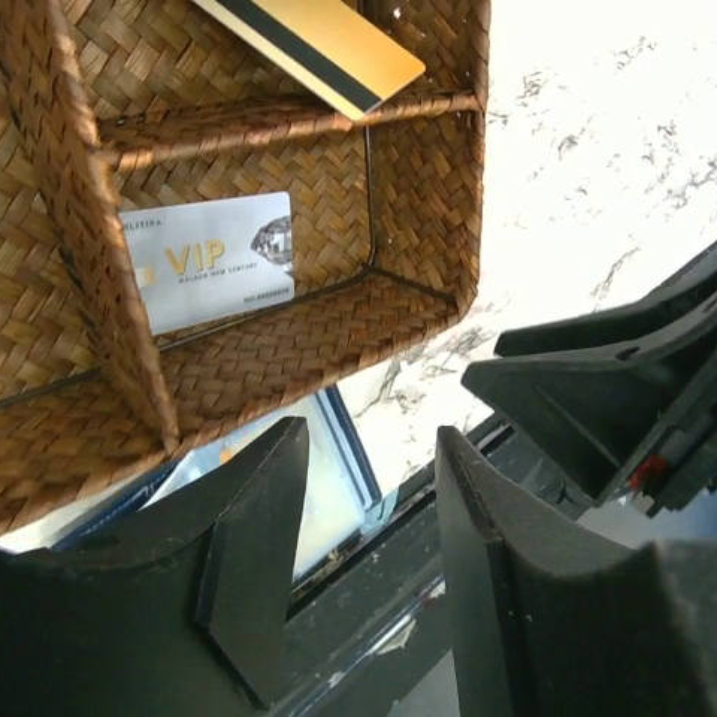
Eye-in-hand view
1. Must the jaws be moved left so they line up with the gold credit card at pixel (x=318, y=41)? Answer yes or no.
Yes
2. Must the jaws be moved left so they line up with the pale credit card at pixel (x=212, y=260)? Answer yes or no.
Yes
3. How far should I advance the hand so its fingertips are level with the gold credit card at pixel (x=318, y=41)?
0.137 m
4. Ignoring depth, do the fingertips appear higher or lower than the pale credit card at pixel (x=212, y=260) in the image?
Lower
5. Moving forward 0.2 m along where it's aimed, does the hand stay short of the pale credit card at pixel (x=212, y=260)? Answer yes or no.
No
